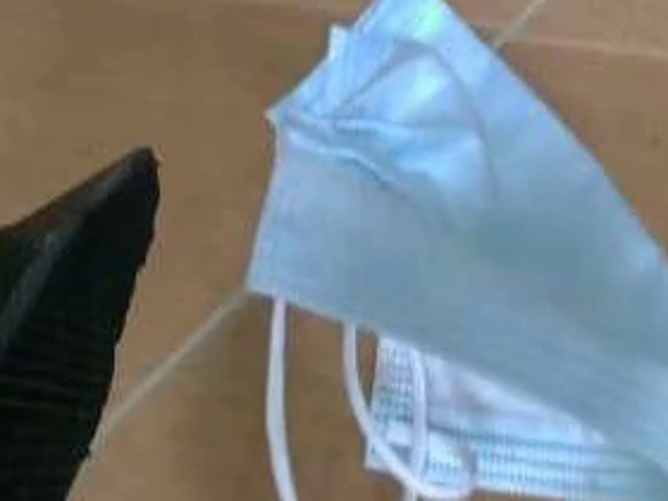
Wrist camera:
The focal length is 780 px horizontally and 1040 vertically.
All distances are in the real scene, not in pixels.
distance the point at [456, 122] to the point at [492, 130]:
0.9 centimetres
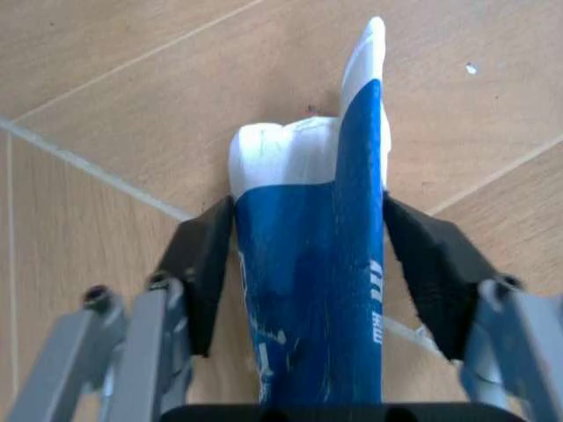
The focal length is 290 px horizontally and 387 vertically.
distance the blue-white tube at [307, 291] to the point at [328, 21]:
12.8 centimetres
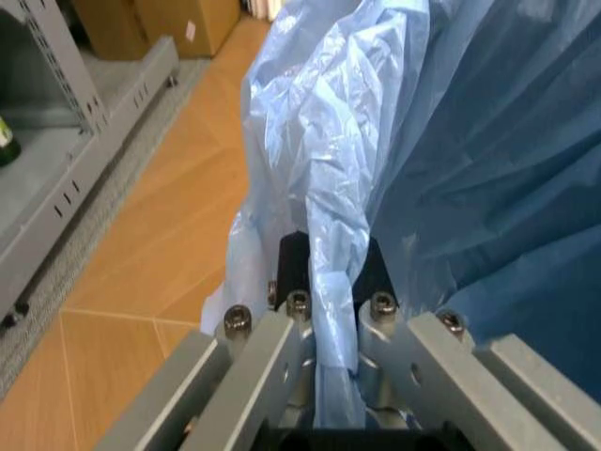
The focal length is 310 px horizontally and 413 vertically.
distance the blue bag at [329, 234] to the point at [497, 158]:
15.1 centimetres
